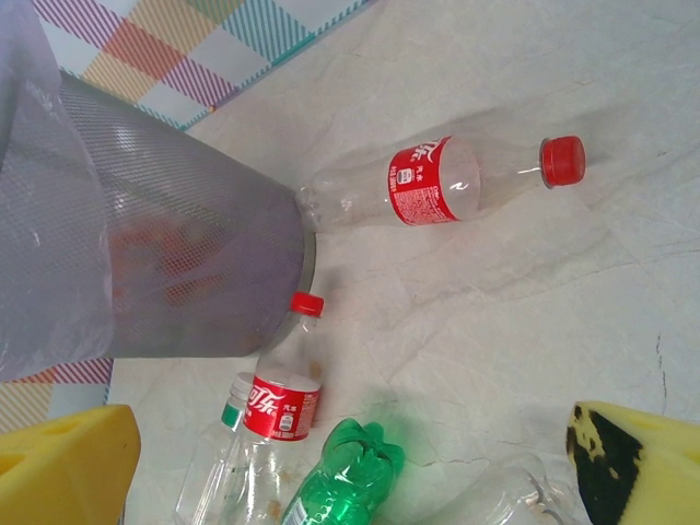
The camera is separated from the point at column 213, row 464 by 41.8cm.
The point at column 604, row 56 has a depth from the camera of 29.8cm.
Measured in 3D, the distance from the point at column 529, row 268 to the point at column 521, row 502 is 15.2cm.
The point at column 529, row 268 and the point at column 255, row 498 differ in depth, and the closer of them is the point at column 529, row 268.
